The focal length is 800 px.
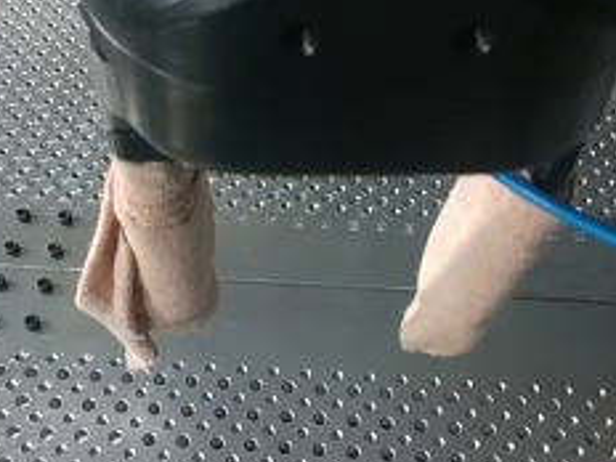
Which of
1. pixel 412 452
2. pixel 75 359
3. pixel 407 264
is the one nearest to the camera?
pixel 412 452

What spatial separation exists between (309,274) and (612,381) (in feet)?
0.664

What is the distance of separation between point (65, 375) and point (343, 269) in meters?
0.196

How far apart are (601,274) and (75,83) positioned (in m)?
0.438

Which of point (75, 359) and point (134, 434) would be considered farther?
point (75, 359)

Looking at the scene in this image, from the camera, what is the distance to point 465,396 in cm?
49.5

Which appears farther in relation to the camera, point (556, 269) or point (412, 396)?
point (556, 269)

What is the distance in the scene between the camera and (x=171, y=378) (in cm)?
49.5

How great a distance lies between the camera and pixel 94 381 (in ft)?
1.614

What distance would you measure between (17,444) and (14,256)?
143 millimetres

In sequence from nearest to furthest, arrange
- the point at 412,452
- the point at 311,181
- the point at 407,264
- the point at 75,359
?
the point at 412,452
the point at 75,359
the point at 407,264
the point at 311,181

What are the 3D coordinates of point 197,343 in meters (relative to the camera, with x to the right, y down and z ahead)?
(-0.070, 0.072, 0.511)

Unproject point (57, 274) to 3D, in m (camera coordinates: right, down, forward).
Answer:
(-0.171, 0.030, 0.542)

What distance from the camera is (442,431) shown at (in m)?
0.479

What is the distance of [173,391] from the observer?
0.489 meters

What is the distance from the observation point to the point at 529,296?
547 mm

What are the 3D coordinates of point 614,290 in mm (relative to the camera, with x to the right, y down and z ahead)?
(206, 40, 552)

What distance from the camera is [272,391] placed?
49.1cm

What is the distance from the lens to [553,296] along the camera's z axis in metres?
0.547

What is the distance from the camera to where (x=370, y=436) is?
0.475 metres

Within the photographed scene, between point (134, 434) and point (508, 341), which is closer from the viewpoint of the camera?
point (134, 434)

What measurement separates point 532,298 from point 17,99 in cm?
43.1

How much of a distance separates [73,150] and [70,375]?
7.95 inches
